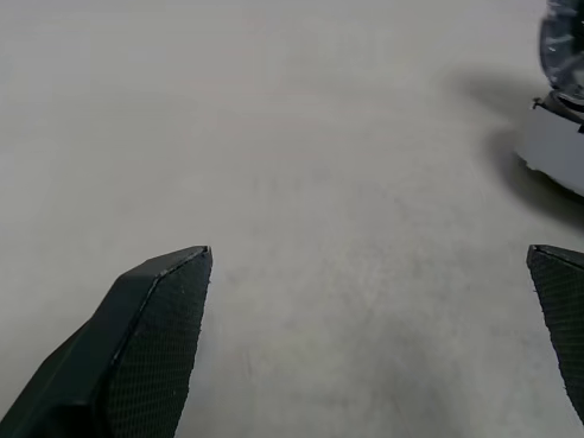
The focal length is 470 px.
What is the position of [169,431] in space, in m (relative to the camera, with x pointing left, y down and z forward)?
(0.020, 0.034, 0.077)

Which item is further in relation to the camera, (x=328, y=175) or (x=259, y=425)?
(x=328, y=175)

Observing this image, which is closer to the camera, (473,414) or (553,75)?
(473,414)

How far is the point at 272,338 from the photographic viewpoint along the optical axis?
0.434ft

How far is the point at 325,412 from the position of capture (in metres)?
0.118

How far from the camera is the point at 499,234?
0.177 meters

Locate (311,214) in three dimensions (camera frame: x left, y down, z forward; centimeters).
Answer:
(-0.7, -0.1, 17.1)

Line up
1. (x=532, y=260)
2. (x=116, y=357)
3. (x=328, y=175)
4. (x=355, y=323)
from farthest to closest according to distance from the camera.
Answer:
(x=328, y=175) > (x=355, y=323) > (x=532, y=260) > (x=116, y=357)

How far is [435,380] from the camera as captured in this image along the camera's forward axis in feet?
0.423

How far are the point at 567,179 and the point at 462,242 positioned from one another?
0.050 metres

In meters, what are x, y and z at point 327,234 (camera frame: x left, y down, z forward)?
(-0.012, 0.006, 0.165)

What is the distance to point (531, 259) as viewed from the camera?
101 millimetres

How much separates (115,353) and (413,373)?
0.300 feet

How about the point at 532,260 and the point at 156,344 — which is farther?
the point at 532,260

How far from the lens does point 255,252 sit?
0.507 feet

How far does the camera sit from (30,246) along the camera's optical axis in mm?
144

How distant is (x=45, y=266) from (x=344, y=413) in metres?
0.093

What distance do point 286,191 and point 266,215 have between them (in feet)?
0.051

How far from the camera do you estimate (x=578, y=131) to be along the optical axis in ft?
0.562

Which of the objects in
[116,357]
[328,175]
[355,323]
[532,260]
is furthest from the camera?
[328,175]

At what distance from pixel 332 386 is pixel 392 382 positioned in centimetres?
1.6

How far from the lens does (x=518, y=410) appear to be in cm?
12.5
